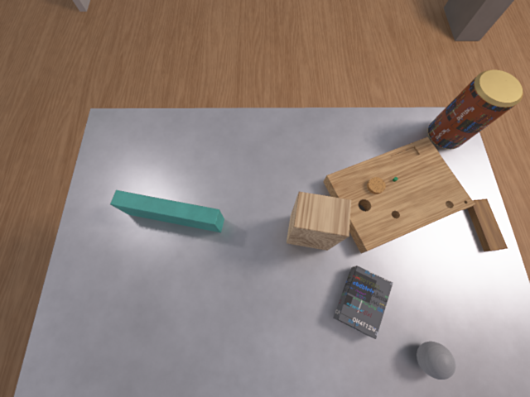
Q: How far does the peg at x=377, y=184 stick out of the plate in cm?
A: 0.8cm
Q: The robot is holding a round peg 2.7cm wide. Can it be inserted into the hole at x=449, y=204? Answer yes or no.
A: no
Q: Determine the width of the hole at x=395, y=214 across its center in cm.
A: 1.3cm
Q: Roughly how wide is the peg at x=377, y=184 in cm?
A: 2.7cm
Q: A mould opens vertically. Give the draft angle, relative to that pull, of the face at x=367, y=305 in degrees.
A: 90°
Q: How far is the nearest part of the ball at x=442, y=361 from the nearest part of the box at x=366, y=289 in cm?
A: 5.8cm
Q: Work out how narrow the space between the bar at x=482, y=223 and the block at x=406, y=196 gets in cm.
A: 0.6cm
